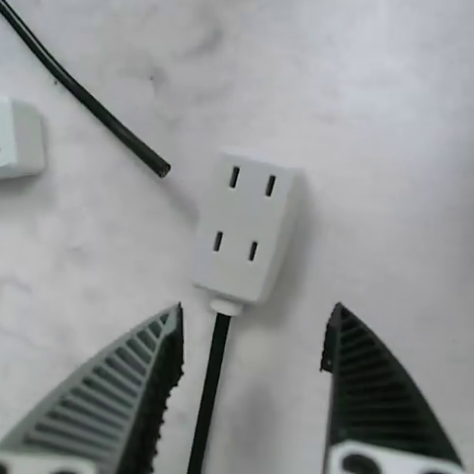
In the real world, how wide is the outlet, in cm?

3.0 cm

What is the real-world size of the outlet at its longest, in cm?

4.5 cm

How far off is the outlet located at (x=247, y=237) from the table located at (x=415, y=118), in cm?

6.0 cm

